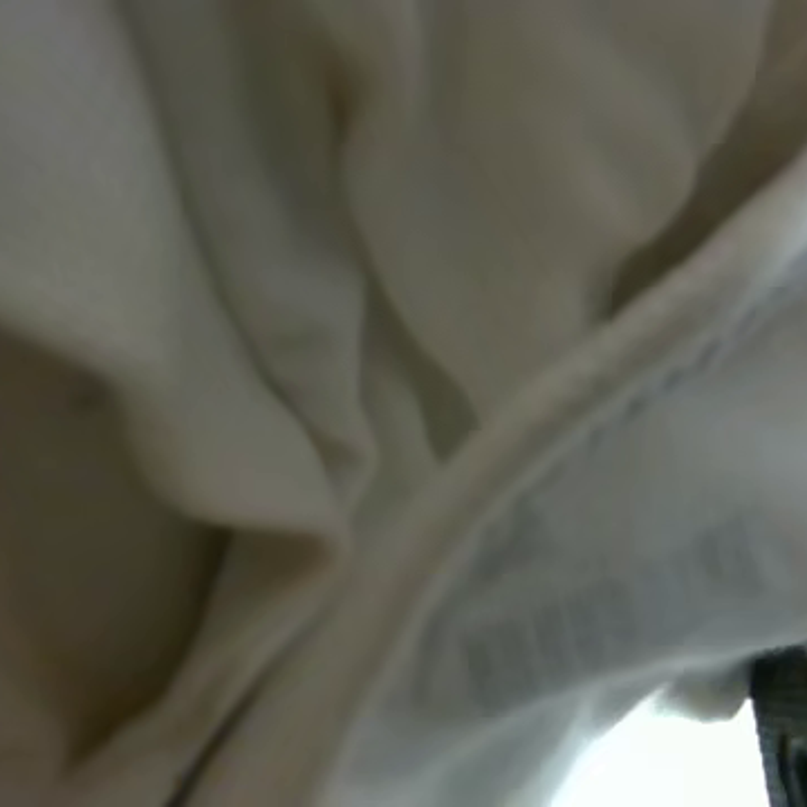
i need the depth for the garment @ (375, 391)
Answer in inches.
3 in
